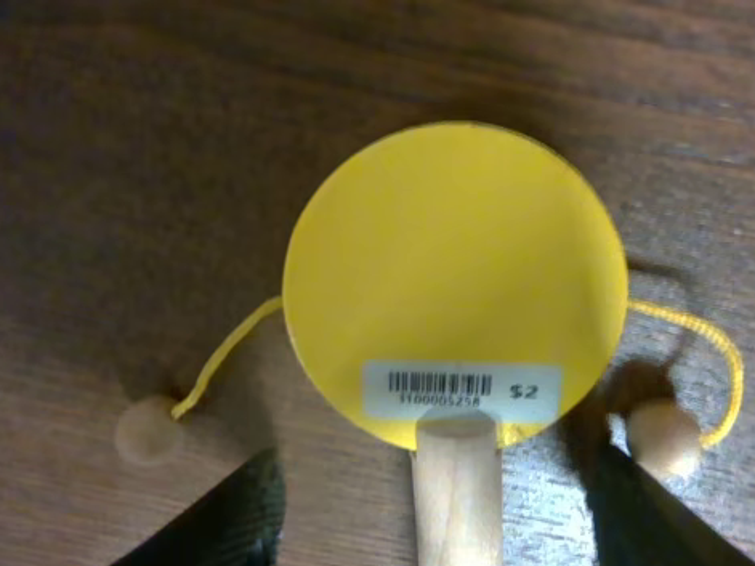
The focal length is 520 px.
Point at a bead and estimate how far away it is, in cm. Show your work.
Location: (662, 430)
Edge pixels: (660, 401), (667, 477)
Size in the image = sqrt((667 - 660)^2 + (477 - 401)^2) = 76 px
True size: about 1.4 cm
Distance from the camera = focal length * true size / size in the image = 520 * 1.4 / 76 = 9.6 cm
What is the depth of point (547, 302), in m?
0.07
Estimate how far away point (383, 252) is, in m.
0.07
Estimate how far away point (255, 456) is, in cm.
9.1
